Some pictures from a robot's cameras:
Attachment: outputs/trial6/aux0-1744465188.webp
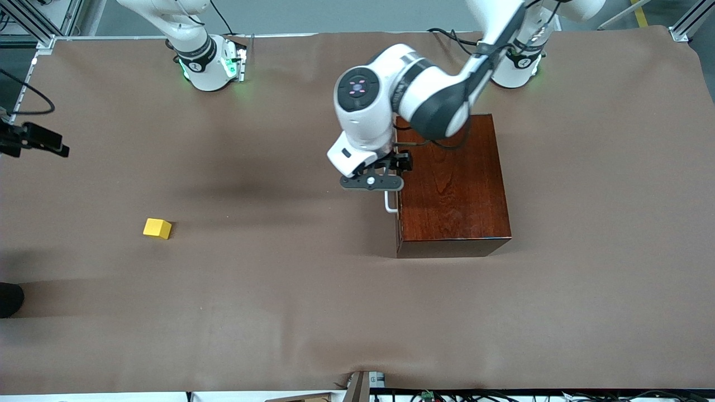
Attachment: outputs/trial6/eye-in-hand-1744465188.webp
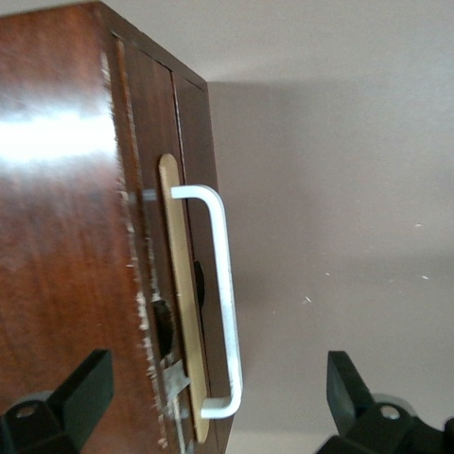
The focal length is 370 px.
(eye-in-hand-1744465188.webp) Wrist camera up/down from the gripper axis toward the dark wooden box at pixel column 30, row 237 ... Up.
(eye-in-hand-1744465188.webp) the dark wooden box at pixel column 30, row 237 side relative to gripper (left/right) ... Left.
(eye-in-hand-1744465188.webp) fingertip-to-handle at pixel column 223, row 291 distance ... 7.8 cm.
